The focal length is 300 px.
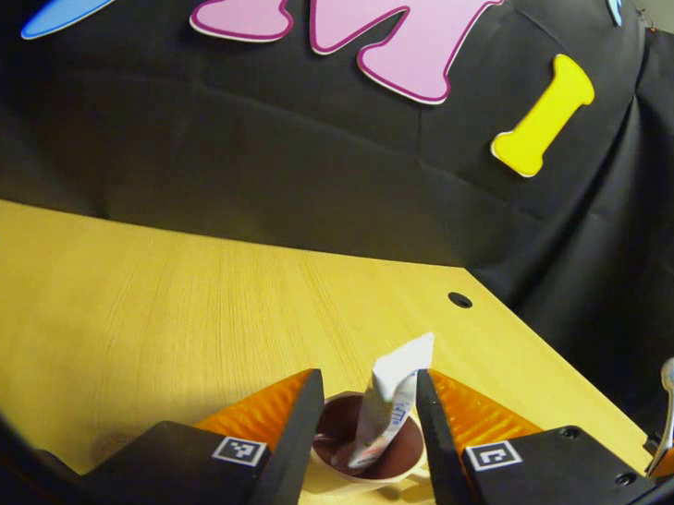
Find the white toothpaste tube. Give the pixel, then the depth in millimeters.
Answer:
(391, 402), 121 millimeters

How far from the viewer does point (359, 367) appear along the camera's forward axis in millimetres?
313

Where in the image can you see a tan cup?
[348, 482]

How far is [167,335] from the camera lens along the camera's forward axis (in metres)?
0.259

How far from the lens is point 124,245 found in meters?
0.356

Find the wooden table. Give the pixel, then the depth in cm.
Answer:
(155,311), 28.1 cm

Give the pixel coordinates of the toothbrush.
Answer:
(670,402)

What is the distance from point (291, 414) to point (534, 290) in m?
0.872

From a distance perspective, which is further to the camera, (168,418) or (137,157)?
(137,157)

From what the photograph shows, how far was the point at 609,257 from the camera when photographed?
1.862ft

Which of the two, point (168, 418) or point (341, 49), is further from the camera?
point (341, 49)

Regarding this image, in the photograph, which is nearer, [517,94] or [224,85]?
[224,85]

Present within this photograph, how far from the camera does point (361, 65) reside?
1.008 ft

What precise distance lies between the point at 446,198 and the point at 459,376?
0.367m

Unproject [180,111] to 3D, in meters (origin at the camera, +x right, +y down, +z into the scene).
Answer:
(-0.204, -0.195, 0.295)

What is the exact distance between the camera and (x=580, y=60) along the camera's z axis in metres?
0.309

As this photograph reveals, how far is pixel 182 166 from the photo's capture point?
1.184 ft

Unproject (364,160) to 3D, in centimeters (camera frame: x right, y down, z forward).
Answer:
(4.0, -15.9, 42.7)

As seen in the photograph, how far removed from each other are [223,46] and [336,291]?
41.3 cm

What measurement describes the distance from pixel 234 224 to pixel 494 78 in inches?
19.94

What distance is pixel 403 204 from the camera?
51.6cm
